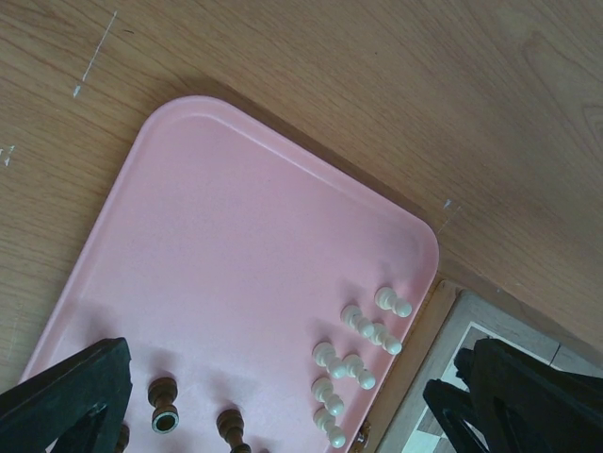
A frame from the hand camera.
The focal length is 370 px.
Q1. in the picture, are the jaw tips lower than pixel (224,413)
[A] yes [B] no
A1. B

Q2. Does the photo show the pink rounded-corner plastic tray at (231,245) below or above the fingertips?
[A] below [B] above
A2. B

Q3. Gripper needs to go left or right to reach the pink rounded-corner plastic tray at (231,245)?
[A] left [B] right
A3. A

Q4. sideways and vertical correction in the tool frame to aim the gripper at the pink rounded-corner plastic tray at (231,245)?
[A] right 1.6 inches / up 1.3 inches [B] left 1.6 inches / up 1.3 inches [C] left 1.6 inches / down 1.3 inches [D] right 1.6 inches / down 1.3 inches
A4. C

